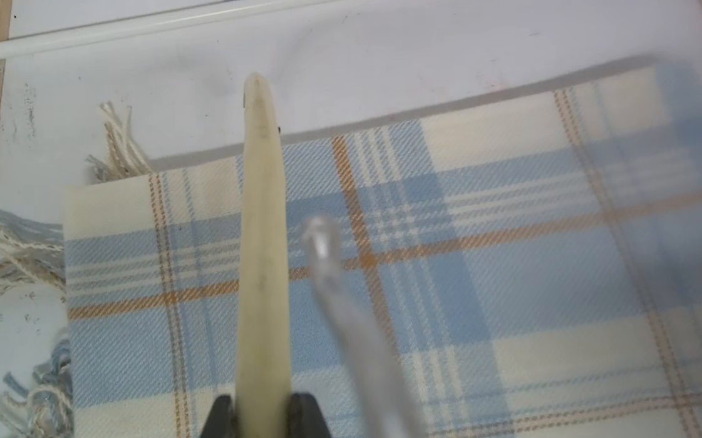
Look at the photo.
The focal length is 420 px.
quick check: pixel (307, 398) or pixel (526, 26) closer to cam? Pixel (307, 398)
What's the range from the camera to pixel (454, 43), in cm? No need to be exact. About 34 cm
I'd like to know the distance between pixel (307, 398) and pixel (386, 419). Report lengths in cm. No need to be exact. About 19 cm
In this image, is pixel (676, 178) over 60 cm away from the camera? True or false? False
